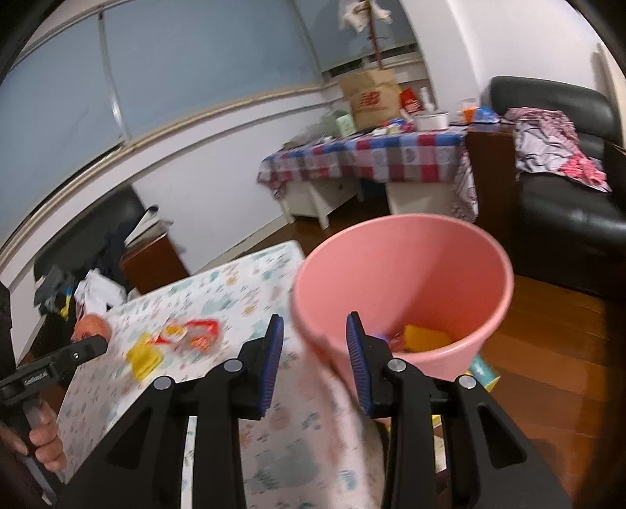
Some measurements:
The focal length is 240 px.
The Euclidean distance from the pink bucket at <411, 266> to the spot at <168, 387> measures 33.0 cm.
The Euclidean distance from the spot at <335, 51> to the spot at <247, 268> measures 196.1 cm.
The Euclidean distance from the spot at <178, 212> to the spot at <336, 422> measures 145.7 cm.
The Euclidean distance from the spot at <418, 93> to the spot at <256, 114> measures 110.8 cm.
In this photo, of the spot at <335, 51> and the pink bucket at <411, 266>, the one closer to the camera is the pink bucket at <411, 266>.
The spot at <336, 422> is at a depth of 15.3 cm.
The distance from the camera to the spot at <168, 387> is 6.1 cm.
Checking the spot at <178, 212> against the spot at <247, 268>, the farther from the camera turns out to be the spot at <178, 212>.
